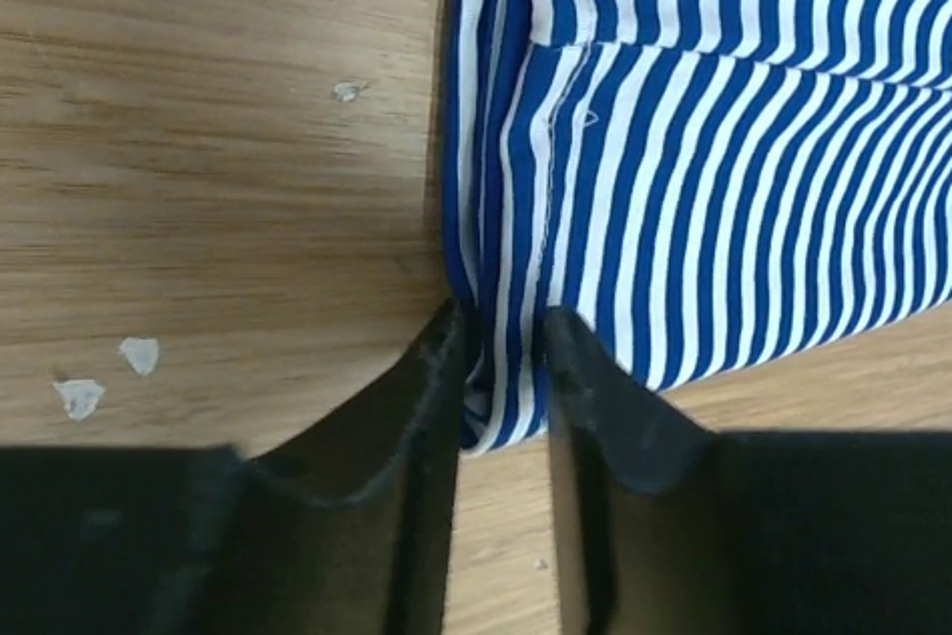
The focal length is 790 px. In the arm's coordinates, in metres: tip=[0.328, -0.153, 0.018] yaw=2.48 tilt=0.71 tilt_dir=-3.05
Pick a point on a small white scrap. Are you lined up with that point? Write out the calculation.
Small white scrap: pixel (79, 392)
Spot straight below the gripper: (508, 318)
Error right in the image ≈ -0.071 m
Error up in the image ≈ 0.004 m
Image right, in the arm's axes = (cos(yaw), sin(yaw)) = (cos(2.48), sin(2.48)) = (-0.789, 0.614)
Image up, in the arm's axes = (-sin(yaw), cos(yaw)) = (-0.614, -0.789)
Move = error right · image right + error up · image up = -0.071 · (-0.789, 0.614) + 0.004 · (-0.614, -0.789) = (0.054, -0.047) m
New position = tip + move = (0.328, -0.153) + (0.054, -0.047) = (0.382, -0.200) m
Length of the move = √(0.054² + (-0.047)²) = 0.072 m
Lined up (within 0.02 m)? 0.072 ≥ 0.02, so no
